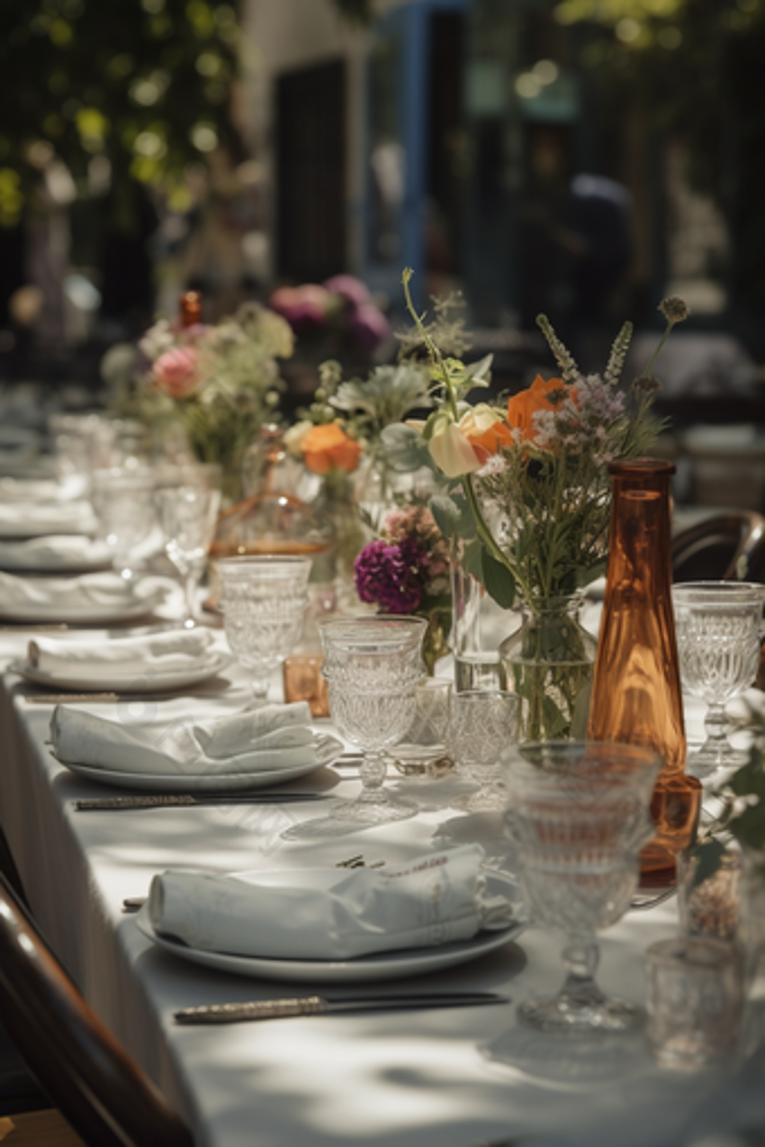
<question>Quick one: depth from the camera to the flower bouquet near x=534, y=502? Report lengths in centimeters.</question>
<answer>197.0 cm</answer>
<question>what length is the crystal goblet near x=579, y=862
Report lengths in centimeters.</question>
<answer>17.3 cm</answer>
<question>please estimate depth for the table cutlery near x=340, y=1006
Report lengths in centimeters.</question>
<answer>155.3 cm</answer>
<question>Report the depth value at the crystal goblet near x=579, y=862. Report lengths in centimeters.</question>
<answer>149.2 cm</answer>
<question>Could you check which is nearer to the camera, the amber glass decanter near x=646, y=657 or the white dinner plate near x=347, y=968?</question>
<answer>the white dinner plate</answer>
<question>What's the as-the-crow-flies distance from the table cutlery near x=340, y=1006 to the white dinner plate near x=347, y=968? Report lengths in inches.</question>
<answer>1.2 in</answer>
